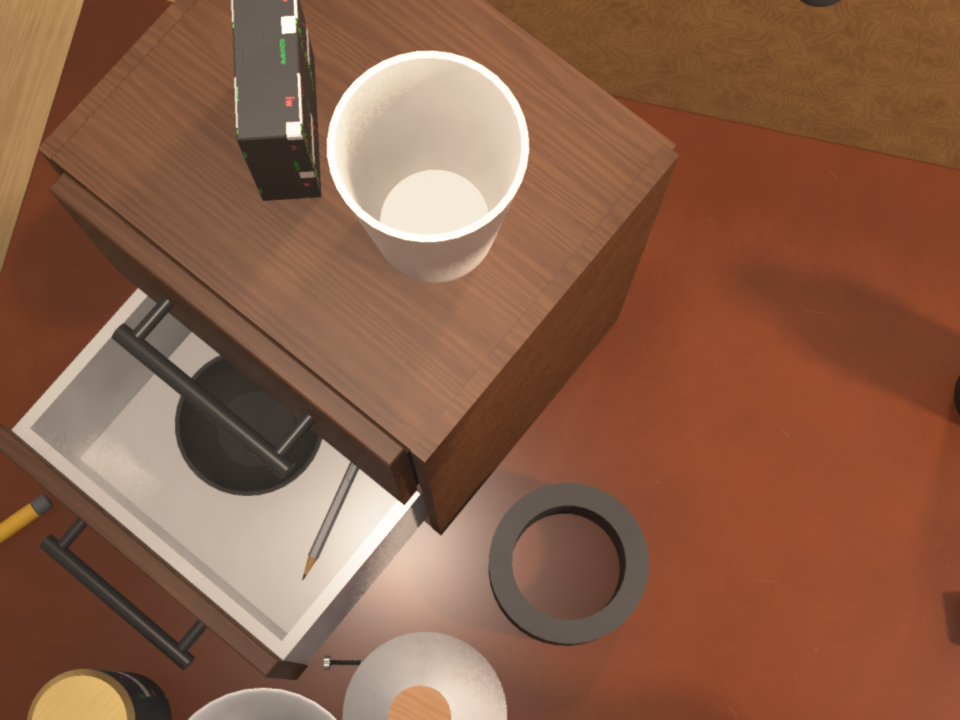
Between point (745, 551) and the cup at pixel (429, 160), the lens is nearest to the cup at pixel (429, 160).
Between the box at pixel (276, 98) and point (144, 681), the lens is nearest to the box at pixel (276, 98).
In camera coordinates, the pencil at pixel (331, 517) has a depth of 1051 millimetres.
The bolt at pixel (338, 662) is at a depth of 1042 millimetres.
